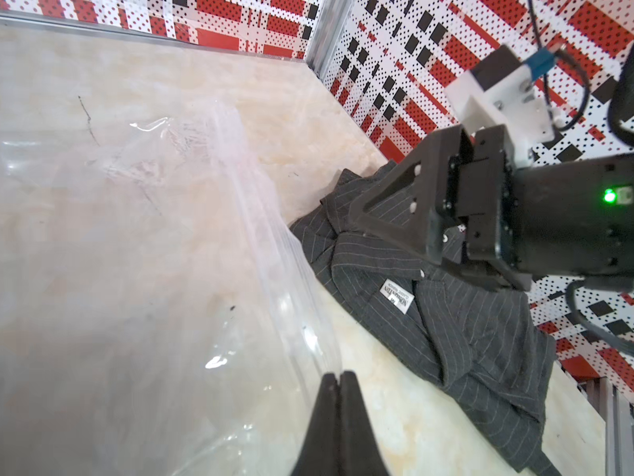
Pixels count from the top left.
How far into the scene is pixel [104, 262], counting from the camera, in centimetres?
20.2 centimetres
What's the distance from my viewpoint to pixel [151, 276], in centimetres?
20.9 centimetres
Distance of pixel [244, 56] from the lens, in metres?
0.432 metres
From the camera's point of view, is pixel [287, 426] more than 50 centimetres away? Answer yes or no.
No
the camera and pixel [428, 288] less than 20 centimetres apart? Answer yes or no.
No
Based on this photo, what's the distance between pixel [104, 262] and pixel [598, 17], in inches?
21.4 inches
